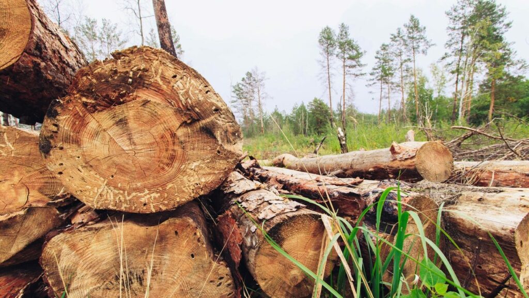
the log located at x=139, y=134 est. width (centimetres)	38.0
